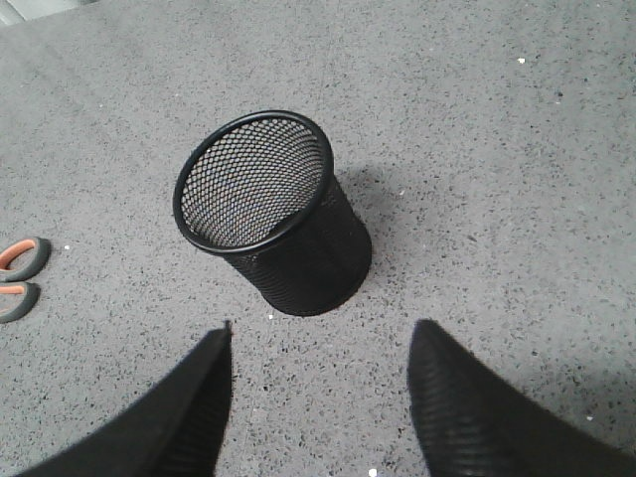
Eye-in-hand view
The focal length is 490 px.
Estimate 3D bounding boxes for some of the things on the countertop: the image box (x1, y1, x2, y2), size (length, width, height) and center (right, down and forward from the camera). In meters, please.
- black mesh pen holder: [173, 111, 371, 316]; [0.085, 0.084, 0.094]; [-0.019, -0.008, 0.285] m

